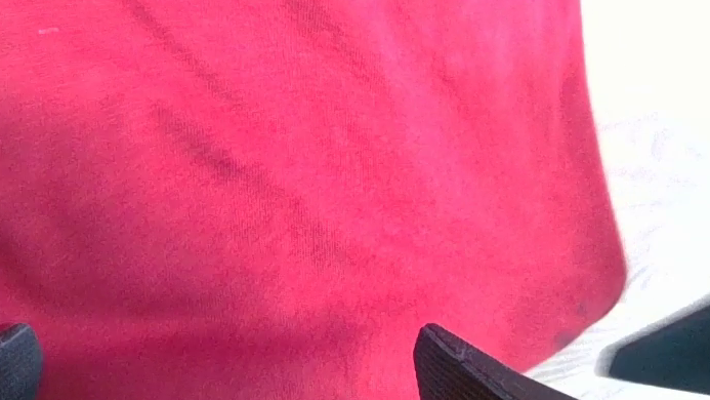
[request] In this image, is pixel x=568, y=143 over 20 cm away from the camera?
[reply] Yep
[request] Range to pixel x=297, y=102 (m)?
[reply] About 0.20 m
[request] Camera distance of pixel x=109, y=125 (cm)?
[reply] About 17 cm
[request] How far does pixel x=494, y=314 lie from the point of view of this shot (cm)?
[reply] About 28 cm
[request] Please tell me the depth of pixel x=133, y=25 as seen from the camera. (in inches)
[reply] About 7 in
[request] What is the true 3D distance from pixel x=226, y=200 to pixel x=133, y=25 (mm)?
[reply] About 54 mm
